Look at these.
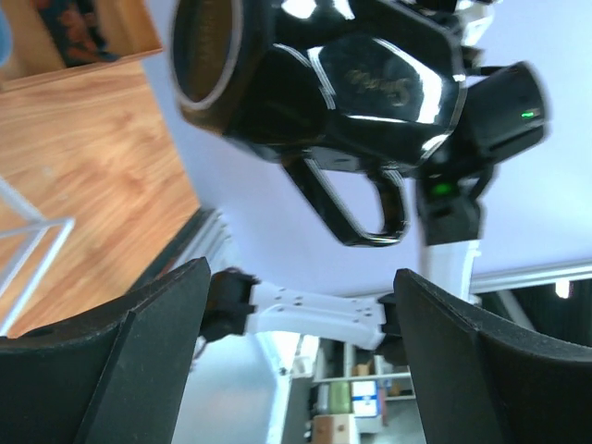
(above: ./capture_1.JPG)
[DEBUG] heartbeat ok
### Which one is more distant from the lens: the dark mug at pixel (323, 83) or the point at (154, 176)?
point at (154, 176)

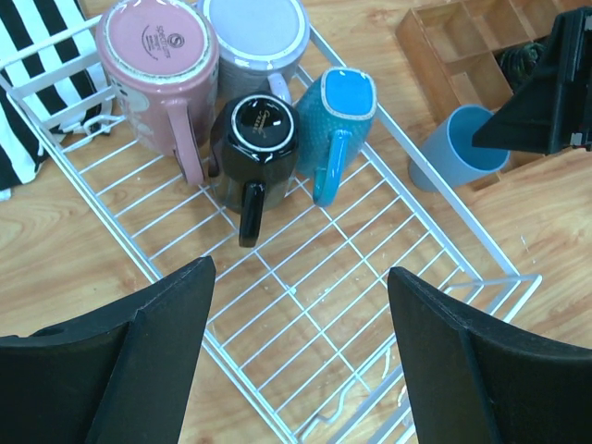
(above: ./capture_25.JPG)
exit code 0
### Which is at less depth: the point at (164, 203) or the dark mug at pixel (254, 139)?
dark mug at pixel (254, 139)

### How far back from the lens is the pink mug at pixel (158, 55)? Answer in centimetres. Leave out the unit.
25.8

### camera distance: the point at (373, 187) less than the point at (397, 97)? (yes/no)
Yes.

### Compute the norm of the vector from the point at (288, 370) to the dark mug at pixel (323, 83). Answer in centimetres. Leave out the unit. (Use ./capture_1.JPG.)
109.3

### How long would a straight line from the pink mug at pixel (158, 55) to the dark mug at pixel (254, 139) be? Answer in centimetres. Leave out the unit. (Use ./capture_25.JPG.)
9.1

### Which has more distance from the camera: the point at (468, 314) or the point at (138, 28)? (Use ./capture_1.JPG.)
point at (138, 28)

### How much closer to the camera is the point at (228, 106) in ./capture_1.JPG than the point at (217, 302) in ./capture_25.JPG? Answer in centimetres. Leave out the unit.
26.8

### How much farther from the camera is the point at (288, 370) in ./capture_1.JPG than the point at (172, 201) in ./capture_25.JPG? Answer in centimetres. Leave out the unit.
70.0

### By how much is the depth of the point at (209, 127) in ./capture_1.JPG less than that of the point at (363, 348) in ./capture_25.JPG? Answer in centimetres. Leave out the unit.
28.5

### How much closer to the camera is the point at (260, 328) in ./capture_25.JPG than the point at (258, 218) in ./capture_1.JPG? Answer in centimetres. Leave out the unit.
43.4

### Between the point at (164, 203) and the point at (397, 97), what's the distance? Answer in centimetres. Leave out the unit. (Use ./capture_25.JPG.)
33.9

